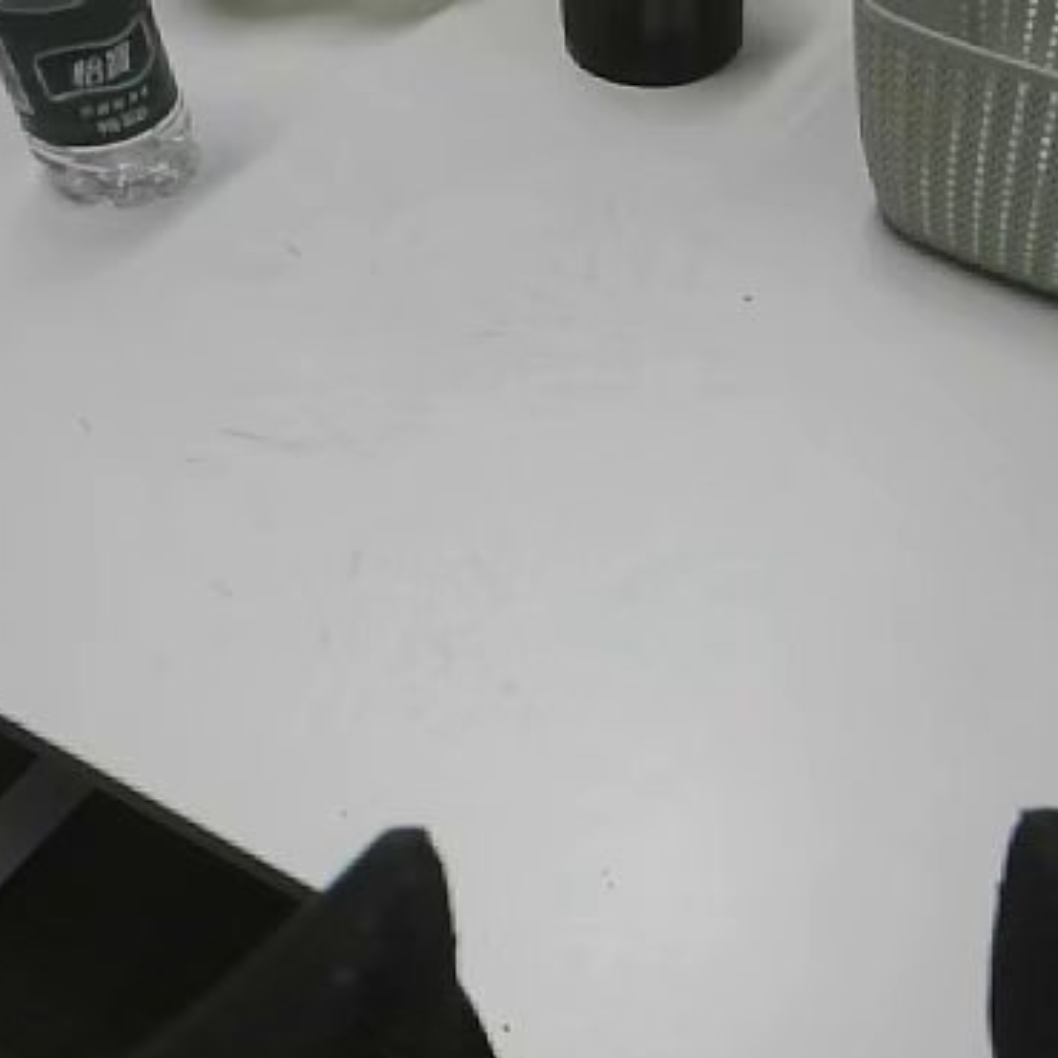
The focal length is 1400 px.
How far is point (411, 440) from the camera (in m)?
0.467
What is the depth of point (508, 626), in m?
0.421
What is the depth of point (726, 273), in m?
0.520
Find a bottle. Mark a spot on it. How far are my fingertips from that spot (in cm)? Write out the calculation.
Where the fingertips would meet: at (728, 930), depth: about 12.1 cm
Bottle: at (84, 64), depth: about 49.4 cm
Ahead = object depth - fingertip depth = 49.4 - 12.1 = 37.3 cm
Right of the fingertips: about -22.8 cm
Down from the fingertips: about -22.4 cm
Distance = sqrt(ahead^2 + right^2 + down^2) = sqrt(37.3^2 + (-22.8)^2 + (-22.4)^2) = 49.1 cm
